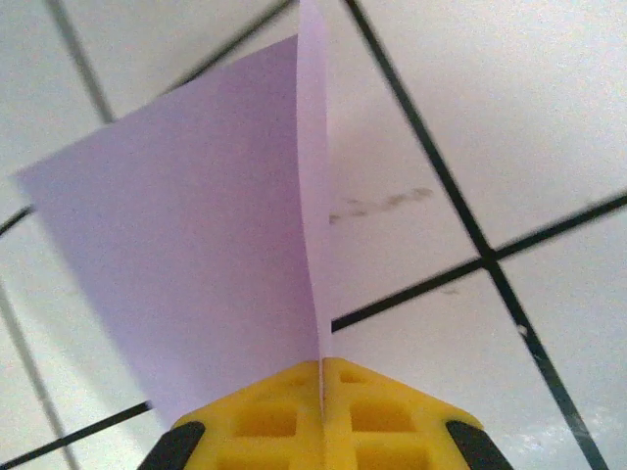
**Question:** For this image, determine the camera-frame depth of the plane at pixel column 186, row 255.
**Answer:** Estimated at 5.6 inches.

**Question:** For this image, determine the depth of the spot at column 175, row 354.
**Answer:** Estimated at 5.8 inches.

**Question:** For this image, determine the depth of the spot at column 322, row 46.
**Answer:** Estimated at 4.7 inches.

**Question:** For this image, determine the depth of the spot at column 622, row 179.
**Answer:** Estimated at 3.9 inches.

